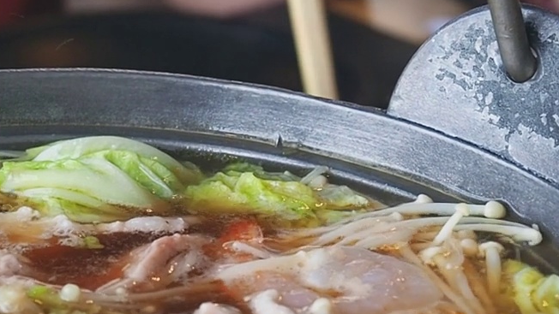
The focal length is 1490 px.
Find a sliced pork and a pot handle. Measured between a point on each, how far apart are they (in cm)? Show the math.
Sliced pork: pixel (340, 284), depth ≈ 36.5 cm
Pot handle: pixel (511, 107), depth ≈ 39.6 cm
Difference in the image plane ≈ 6.9 cm
Depth difference = 39.6 - 36.5 = 3.1 cm
Total distance = sqrt(difference in the image plane^2 + depth difference^2) = sqrt(6.9^2 + 3.1^2) = 7.6 cm
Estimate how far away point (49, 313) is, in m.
0.353
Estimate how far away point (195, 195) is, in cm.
41.5
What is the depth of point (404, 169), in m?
0.415
